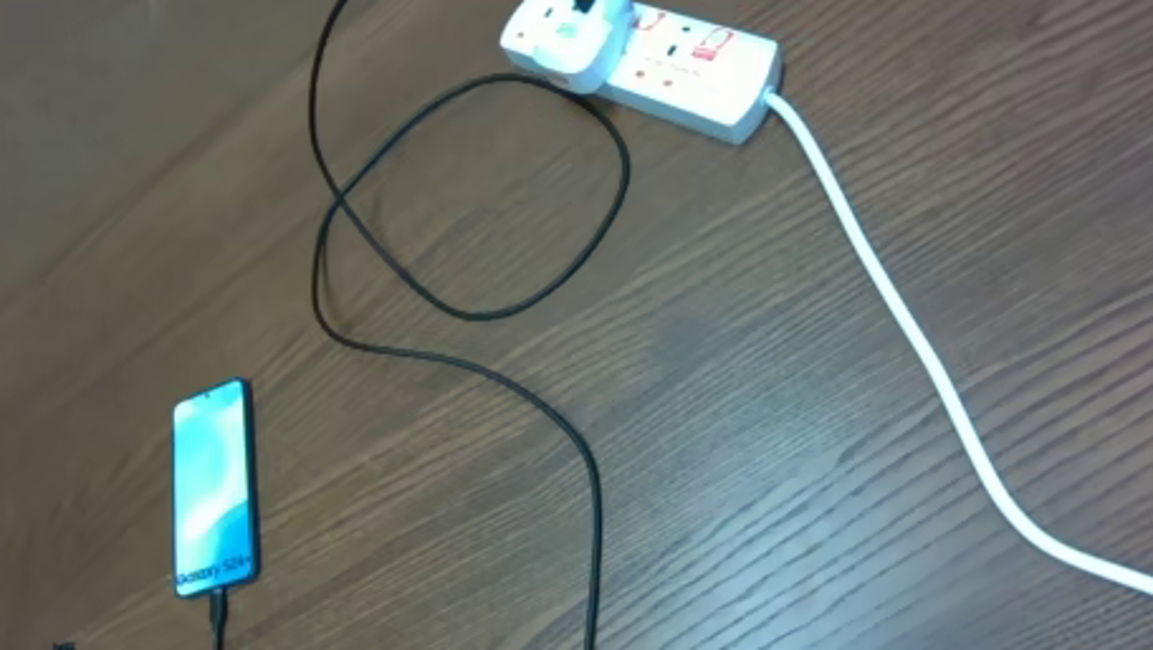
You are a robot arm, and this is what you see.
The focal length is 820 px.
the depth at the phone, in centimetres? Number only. 63.4
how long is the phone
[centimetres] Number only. 15.6
